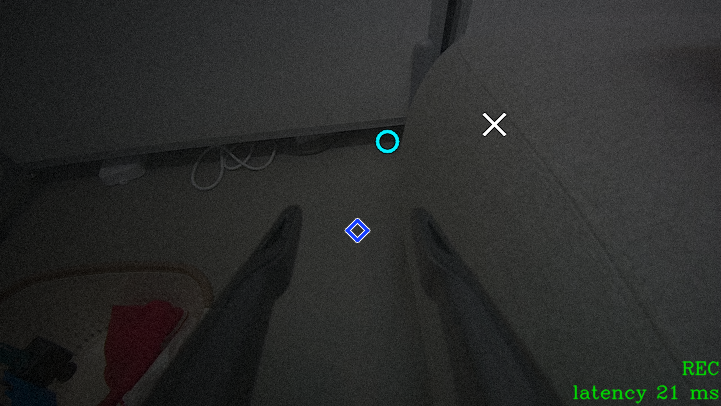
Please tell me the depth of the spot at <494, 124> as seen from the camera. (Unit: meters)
~0.174 metres
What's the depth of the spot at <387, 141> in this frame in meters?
~0.703 metres
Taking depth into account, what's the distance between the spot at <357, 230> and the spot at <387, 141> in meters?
~0.283 metres
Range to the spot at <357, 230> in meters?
~0.525 metres
